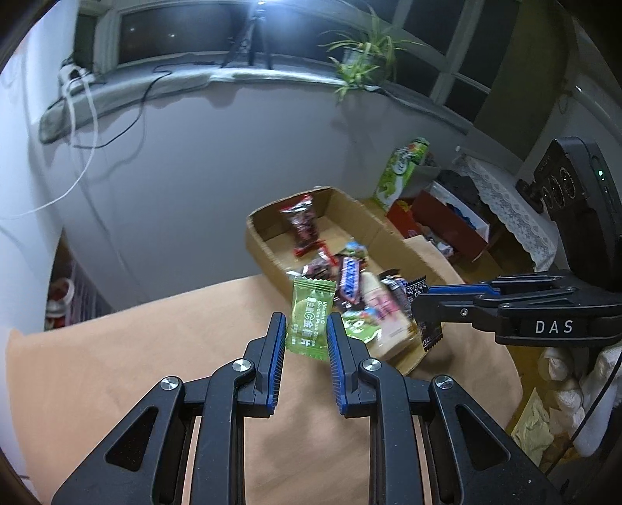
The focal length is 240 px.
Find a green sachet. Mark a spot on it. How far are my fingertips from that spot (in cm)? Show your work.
Where the fingertips would meet: at (306, 320), depth ≈ 13.1 cm
Green sachet: at (311, 317), depth ≈ 12.7 cm
Ahead = object depth − fingertip depth = 12.7 − 13.1 = -0.4 cm
Right of the fingertips ≈ 0.3 cm
Down from the fingertips ≈ -0.3 cm
Total distance = √(ahead² + right² + down²) = √((-0.4)² + 0.3² + (-0.3)²) = 0.6 cm
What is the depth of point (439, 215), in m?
0.727
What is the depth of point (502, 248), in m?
1.152
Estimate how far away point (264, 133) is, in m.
0.540
